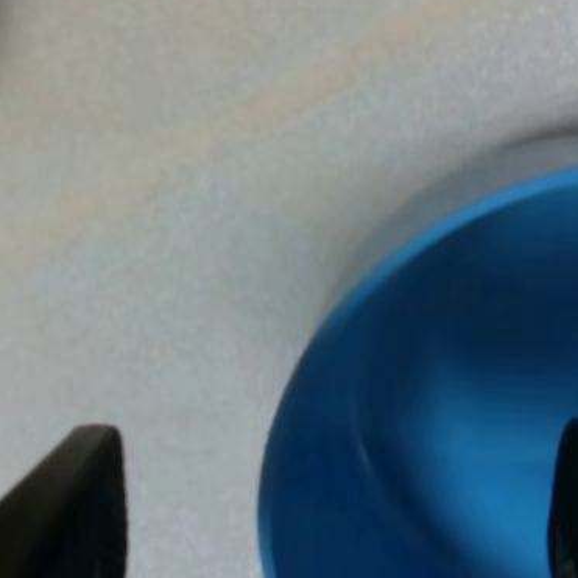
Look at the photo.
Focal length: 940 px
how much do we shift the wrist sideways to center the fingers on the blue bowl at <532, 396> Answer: 4.2cm right
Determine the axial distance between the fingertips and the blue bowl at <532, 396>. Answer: 6.2cm
